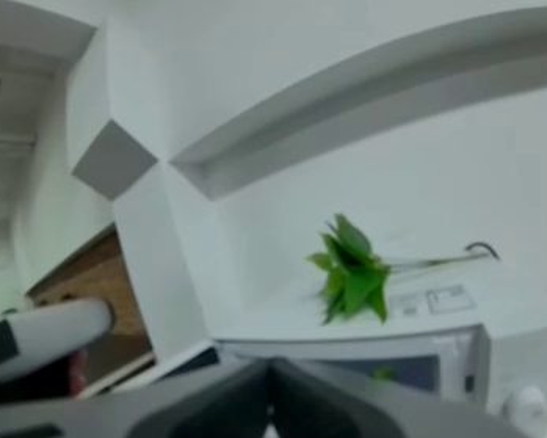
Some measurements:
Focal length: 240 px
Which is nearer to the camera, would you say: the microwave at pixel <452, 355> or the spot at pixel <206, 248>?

the microwave at pixel <452, 355>

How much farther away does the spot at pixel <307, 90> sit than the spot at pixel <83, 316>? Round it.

approximately 21 in

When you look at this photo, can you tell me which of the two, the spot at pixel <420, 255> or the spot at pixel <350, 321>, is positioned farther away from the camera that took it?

the spot at pixel <420, 255>

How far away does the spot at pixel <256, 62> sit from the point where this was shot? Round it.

approximately 25 in

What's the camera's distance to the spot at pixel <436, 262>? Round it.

approximately 13 in

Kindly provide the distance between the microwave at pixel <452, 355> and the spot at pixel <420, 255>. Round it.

approximately 20 in

